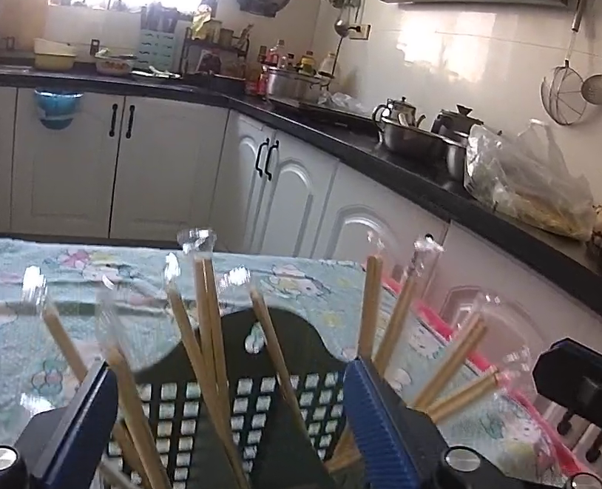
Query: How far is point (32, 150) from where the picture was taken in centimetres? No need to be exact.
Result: Approximately 145 cm.
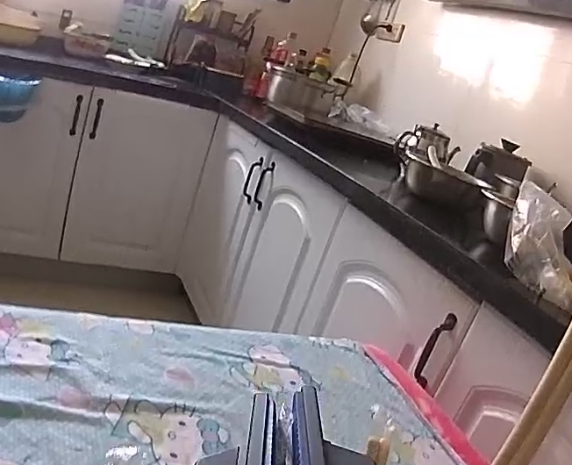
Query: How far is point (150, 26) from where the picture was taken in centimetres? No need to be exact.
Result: Approximately 201 cm.
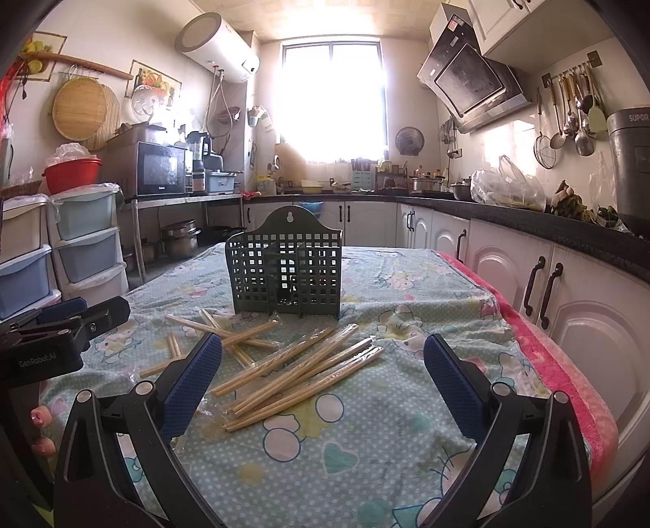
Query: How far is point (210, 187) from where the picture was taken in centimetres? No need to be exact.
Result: Approximately 155 cm.
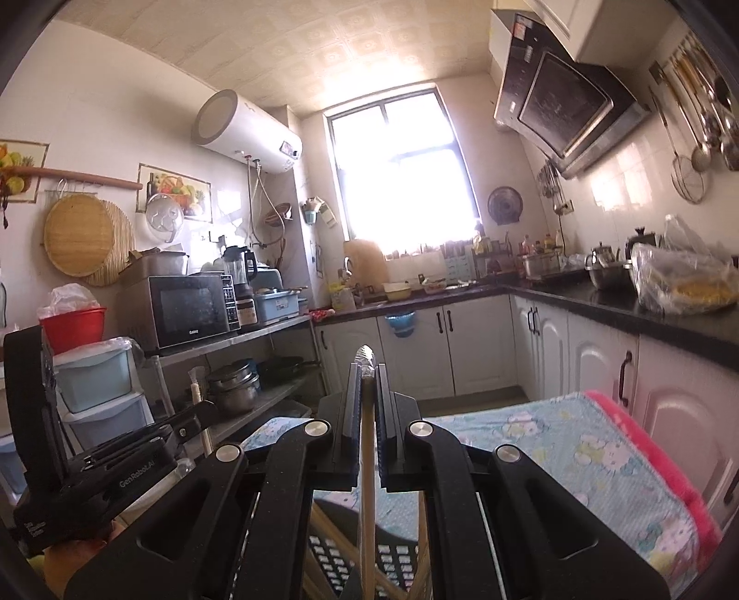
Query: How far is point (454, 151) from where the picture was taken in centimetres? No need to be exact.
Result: Approximately 212 cm.
